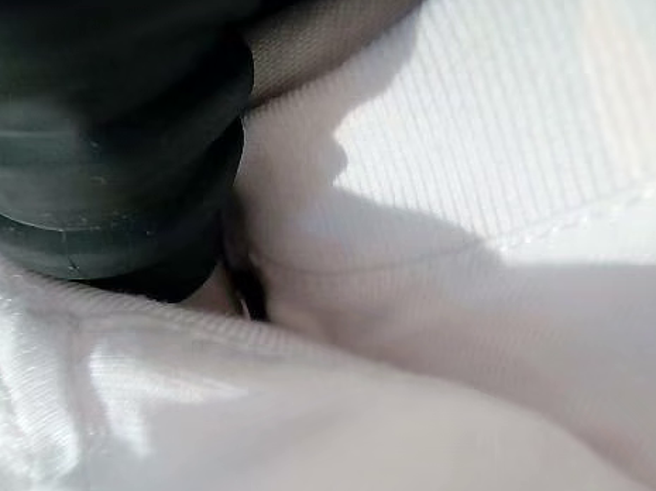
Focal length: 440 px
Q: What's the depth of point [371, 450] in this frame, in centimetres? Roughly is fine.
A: approx. 8 cm
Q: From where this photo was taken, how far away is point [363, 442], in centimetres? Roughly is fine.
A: approx. 8 cm
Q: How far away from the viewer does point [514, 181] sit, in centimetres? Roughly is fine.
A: approx. 7 cm
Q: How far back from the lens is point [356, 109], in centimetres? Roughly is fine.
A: approx. 7 cm
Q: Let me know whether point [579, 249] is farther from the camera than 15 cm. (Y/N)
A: N
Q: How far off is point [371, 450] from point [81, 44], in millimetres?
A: approx. 71 mm
